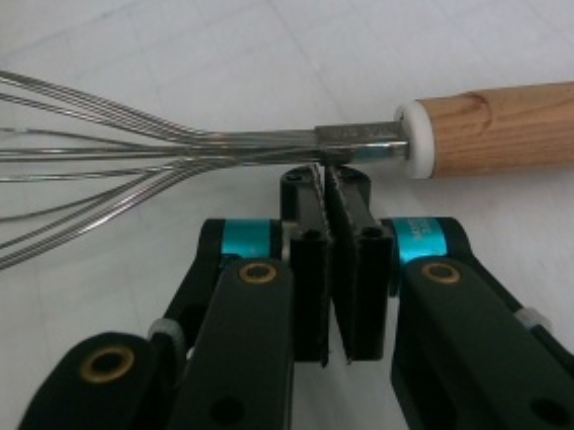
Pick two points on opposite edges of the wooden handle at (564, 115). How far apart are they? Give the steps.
True size: about 1.8 cm
Endpoints: (562, 85), (569, 163)
Size in the image = sqrt((569 - 562)^2 + (163 - 85)^2) = 78 px
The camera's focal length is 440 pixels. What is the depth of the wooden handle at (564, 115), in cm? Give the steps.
Depth = focal length * true size / size in the image = 440 * 1.8 / 78 = 10.2 cm
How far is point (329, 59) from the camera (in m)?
0.139
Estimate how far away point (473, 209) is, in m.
0.110
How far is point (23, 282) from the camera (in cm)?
11.8
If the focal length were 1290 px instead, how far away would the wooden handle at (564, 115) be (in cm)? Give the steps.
Depth = focal length * true size / size in the image = 1290 * 1.8 / 78 = 29.8 cm
